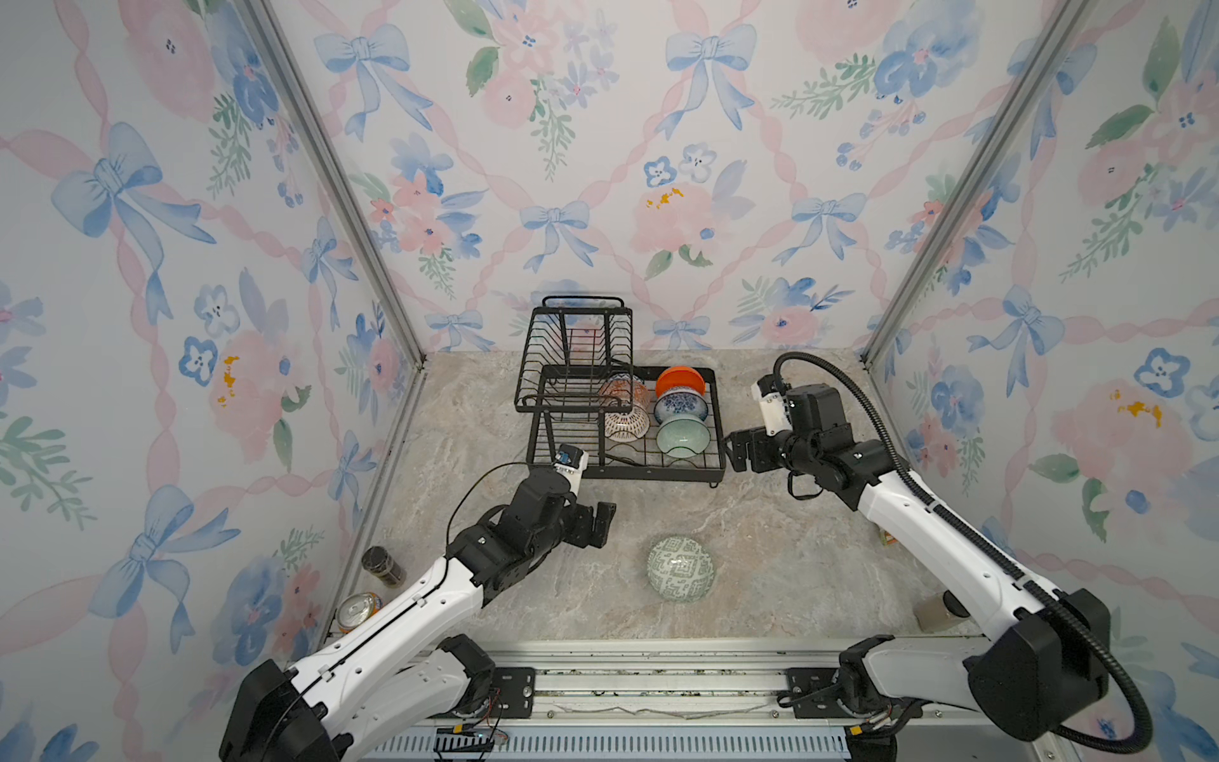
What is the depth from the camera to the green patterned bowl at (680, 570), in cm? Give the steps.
Real size ~ 11.1 cm
Edge pixels: (658, 547), (703, 592)
Apparent size = sqrt((703 - 658)**2 + (592 - 547)**2) = 64 px
Focal length ~ 470 px
Distance from the camera = focal length * real size / apparent size = 470 * 11.1 / 64 = 81.5 cm
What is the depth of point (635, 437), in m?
1.046
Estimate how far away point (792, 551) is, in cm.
90.8
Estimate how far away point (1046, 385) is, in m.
0.764
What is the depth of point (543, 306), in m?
0.973
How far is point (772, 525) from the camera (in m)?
0.943
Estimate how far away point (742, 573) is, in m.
0.884
